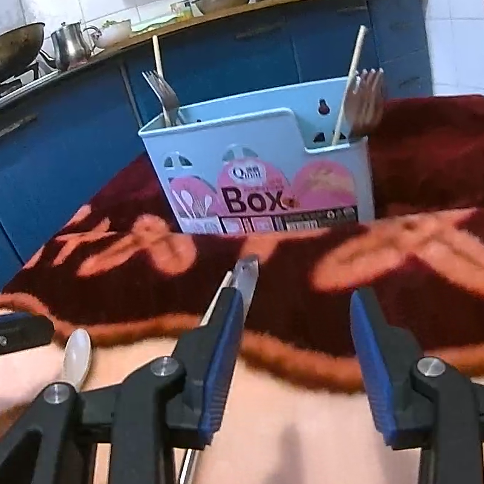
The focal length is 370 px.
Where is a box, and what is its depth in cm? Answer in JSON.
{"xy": [255, 161], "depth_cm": 28.6}
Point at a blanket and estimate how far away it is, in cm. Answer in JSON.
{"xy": [476, 254], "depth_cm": 23.0}
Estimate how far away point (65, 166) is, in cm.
66.1
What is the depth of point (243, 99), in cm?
32.5
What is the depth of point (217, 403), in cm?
7.6
